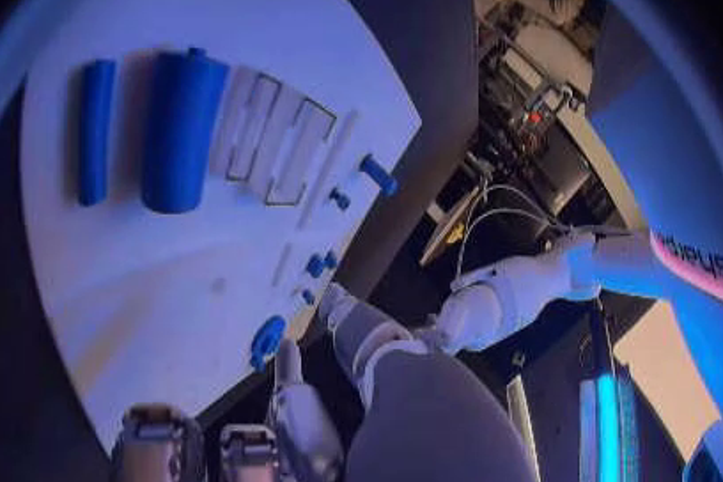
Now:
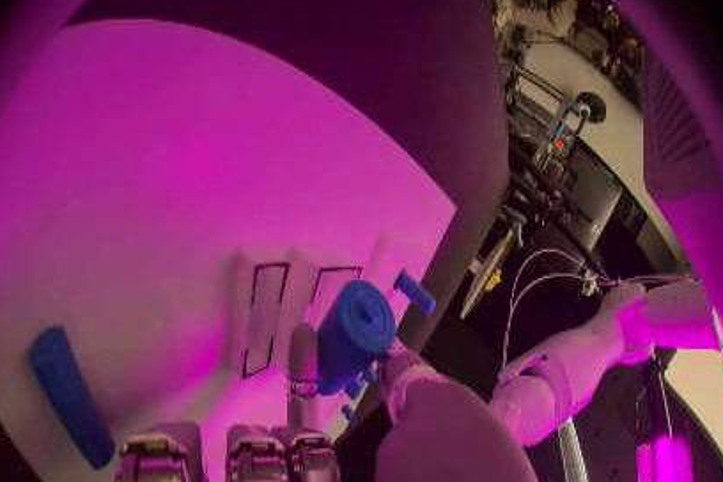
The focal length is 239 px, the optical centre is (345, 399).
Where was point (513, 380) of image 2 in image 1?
[463, 288]
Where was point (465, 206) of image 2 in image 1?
[430, 128]
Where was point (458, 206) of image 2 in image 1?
[423, 122]
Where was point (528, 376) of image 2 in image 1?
[478, 286]
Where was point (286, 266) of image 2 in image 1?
[278, 85]
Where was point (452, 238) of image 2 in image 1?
[417, 154]
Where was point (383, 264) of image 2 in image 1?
[352, 142]
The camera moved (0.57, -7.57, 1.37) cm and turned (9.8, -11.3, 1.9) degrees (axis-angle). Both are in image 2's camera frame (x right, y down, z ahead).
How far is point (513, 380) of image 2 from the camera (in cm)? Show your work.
Match in image 1: (463, 288)
Lens distortion: too large to triangulate
Depth ≈ 31.1 cm
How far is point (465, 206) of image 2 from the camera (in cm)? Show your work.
Match in image 1: (430, 128)
Lens distortion: too large to triangulate
Depth ≈ 27.4 cm
